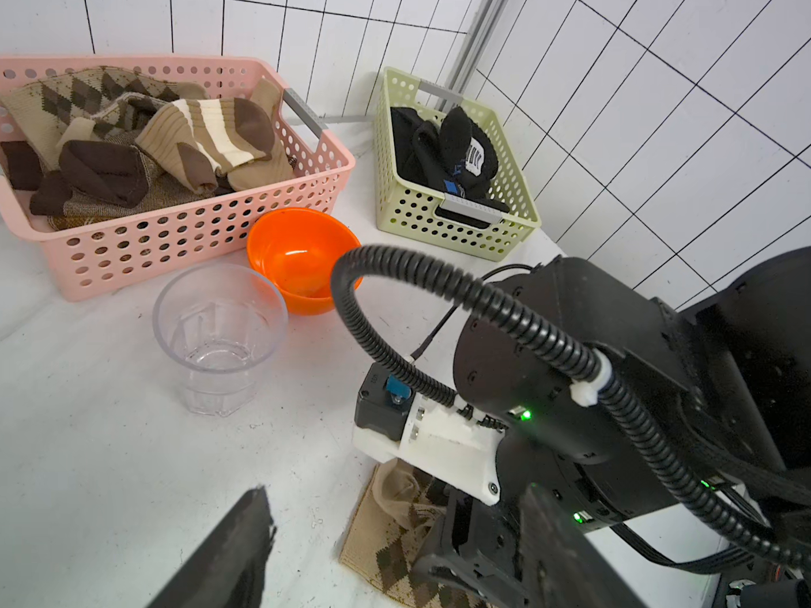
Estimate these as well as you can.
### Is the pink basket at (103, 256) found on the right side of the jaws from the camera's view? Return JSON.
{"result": false}

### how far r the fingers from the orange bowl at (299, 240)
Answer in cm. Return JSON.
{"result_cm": 33.3}

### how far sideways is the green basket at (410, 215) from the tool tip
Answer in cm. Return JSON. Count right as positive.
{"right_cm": 3.8}

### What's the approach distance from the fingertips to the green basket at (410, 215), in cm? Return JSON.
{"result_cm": 40.8}

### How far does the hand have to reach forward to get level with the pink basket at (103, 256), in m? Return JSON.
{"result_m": 0.214}

